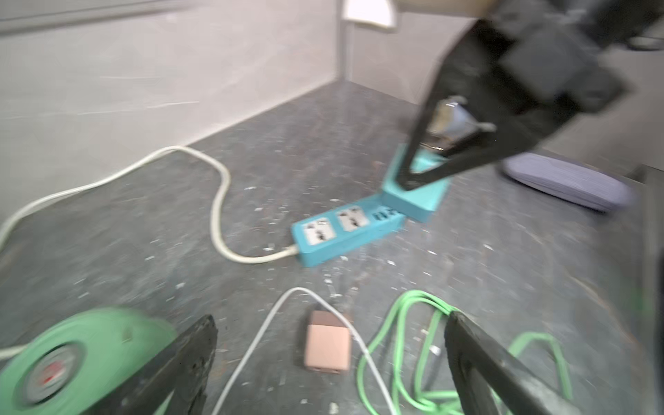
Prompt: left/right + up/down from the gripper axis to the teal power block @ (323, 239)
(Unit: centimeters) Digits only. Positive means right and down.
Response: [-1.0, 9.1]

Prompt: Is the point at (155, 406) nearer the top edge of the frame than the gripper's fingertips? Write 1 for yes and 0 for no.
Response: 0

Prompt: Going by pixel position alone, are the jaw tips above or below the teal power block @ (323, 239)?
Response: below

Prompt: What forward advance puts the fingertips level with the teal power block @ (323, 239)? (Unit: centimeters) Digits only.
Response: 18.1

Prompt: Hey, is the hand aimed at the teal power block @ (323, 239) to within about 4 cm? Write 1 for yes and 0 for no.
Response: 0

